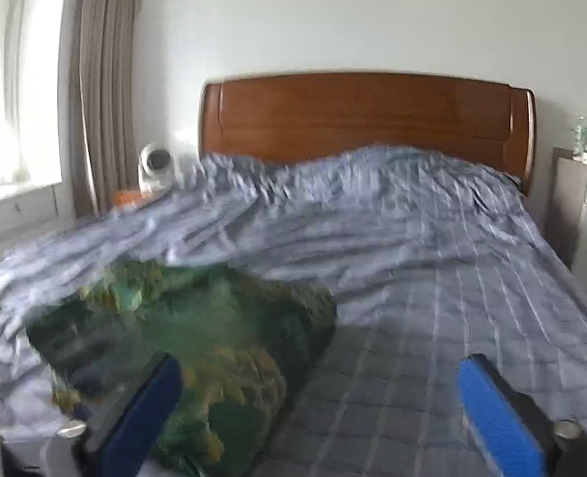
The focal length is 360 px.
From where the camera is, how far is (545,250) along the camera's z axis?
0.844 meters

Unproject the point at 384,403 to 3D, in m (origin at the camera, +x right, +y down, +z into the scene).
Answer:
(0.097, 0.179, 0.347)

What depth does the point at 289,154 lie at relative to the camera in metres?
1.818

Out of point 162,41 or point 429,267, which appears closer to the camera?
point 429,267

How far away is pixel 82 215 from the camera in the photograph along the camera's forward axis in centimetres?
215.1

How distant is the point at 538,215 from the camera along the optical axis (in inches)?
63.82

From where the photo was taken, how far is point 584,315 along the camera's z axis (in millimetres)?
495

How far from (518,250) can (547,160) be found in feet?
3.584

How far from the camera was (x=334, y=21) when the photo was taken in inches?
65.54

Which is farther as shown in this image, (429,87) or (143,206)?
(429,87)

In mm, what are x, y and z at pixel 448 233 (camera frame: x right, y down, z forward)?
(461, -18, 984)

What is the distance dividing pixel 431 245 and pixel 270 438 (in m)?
0.726

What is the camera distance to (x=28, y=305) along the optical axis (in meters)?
0.543

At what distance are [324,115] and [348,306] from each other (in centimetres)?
135.4

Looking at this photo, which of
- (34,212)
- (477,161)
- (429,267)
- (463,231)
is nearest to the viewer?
(429,267)

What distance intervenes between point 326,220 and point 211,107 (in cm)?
122.4

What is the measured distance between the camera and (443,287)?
2.156ft

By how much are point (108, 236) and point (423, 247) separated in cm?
88.8

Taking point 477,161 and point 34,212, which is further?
point 34,212

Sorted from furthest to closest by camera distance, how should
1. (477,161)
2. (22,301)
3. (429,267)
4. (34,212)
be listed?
(34,212), (477,161), (429,267), (22,301)

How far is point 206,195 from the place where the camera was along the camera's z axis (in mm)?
1418

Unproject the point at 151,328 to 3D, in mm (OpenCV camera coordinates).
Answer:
(-151, 93, 345)

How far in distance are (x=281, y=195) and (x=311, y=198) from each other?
4.92 inches
